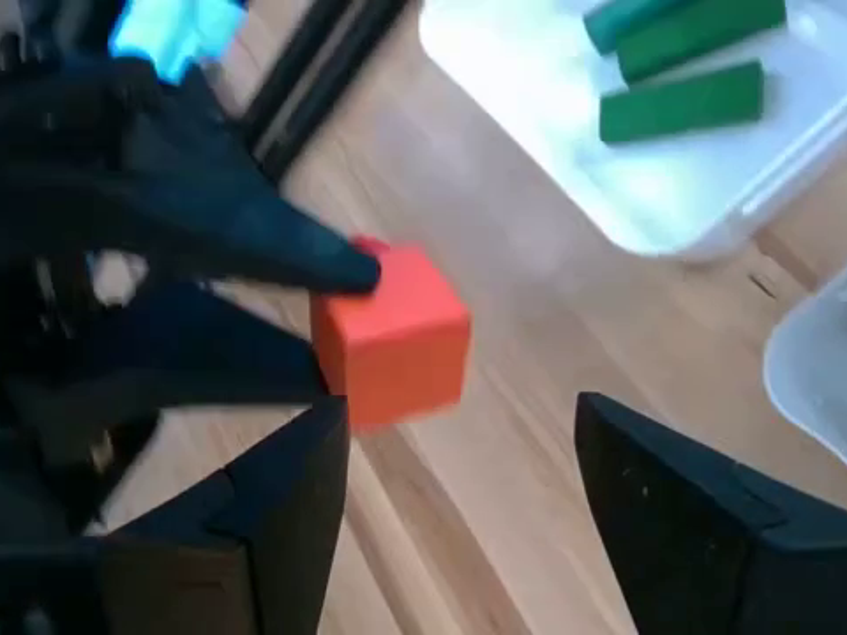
farther from viewpoint the green bar near x=715, y=99 vs the red-orange cube = green bar
the green bar near x=715, y=99 breadth (mm) = 25
distance the red-orange cube near x=390, y=334 to the green bar near x=715, y=99 (mm) = 233
